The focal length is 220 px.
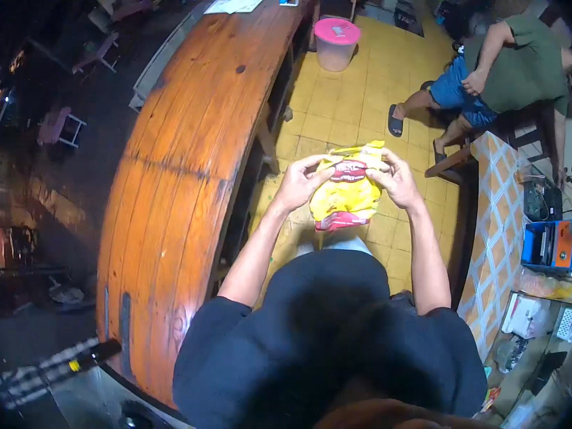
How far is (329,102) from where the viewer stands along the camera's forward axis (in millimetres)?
1501

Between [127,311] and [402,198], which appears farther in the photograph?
[127,311]

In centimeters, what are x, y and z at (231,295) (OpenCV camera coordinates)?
(-10.2, 15.1, 38.6)

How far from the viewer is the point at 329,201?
439mm

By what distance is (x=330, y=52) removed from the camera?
4.790 feet

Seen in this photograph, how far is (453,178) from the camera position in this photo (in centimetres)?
125.4

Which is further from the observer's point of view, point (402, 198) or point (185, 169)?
point (185, 169)

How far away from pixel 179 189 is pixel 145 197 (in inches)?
6.14

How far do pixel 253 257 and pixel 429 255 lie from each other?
1.096ft

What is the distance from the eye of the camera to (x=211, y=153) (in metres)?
0.69

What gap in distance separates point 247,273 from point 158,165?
570 millimetres

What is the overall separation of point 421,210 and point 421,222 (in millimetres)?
24

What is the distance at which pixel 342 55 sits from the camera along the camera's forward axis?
1451 millimetres

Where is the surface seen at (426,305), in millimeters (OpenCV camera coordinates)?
(273, 176, 338)

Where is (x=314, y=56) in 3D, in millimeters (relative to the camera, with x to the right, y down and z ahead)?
(234, -1315, 1482)

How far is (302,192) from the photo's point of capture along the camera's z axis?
386 mm

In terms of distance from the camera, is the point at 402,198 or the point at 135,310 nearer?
the point at 402,198

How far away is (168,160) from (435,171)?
1.61 m

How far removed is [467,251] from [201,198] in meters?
1.49

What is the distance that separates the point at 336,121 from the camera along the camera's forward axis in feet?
4.92

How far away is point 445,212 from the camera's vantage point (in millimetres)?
1331
